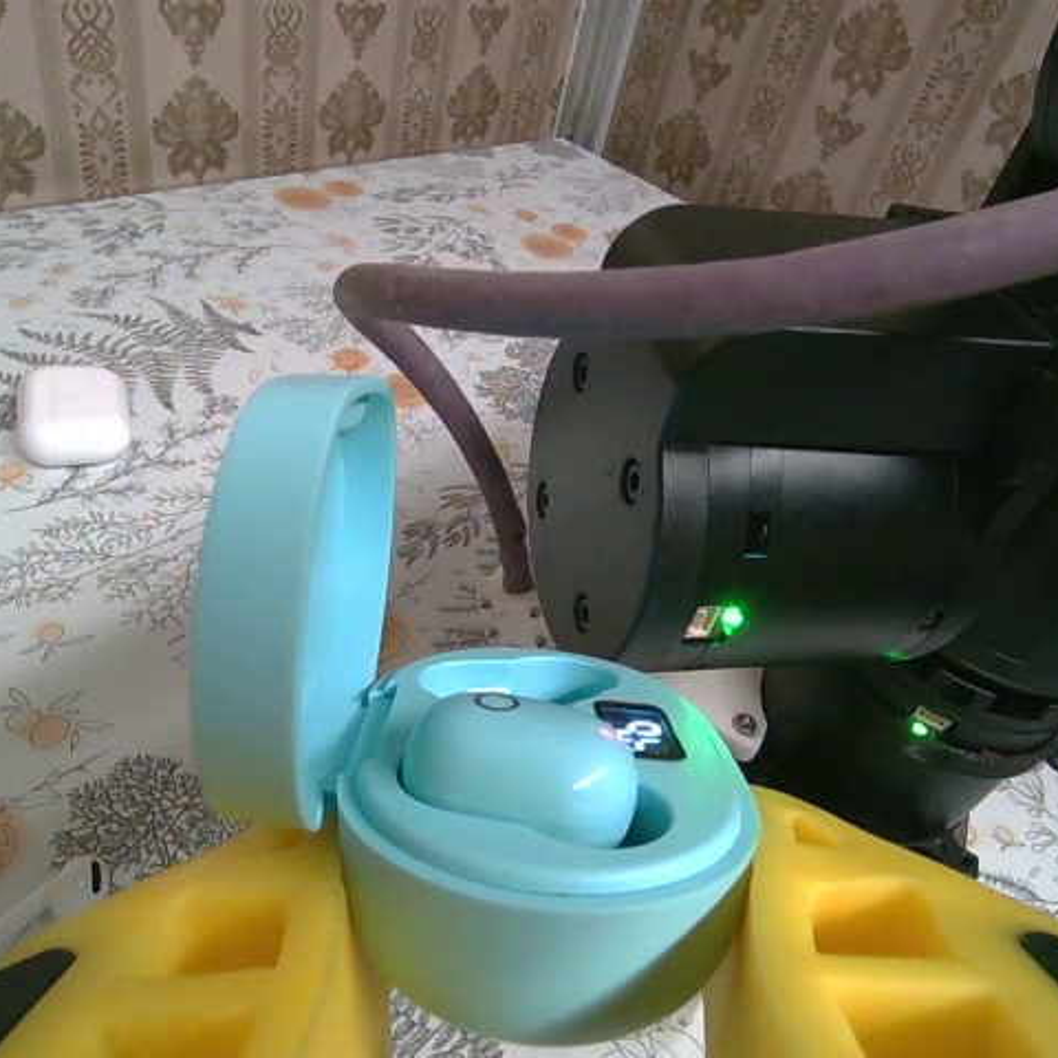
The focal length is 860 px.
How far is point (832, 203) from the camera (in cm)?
76.8
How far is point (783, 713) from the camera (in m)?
0.201
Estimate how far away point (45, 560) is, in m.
0.330
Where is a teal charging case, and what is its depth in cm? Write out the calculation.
Pixel: (532, 937)
Opposite edges: (211, 504), (686, 999)
Size in the image = √((686 - 211)² + (999 - 504)²) = 686 px
Actual size ≈ 5.4 cm
Depth = focal length · actual size / size in the image = 860 · 5.4 / 686 = 6.8 cm
